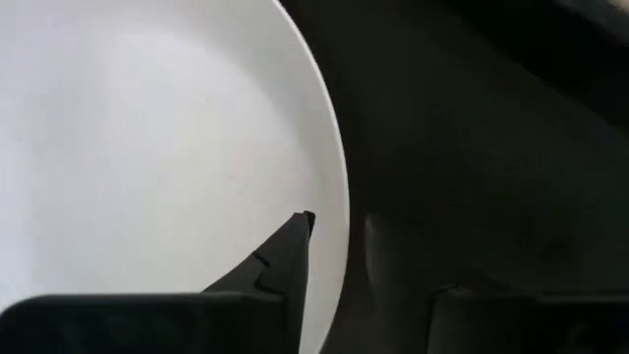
closer one? the surface at (44, 101) / the surface at (606, 25)
Tell me briefly. Looks like the surface at (606, 25).
What depth does the camera see the surface at (71, 206) at? Tell me briefly. Looks like 18.5 cm.
Range to the surface at (305, 258)? Tell me briefly. Around 8.4 cm.
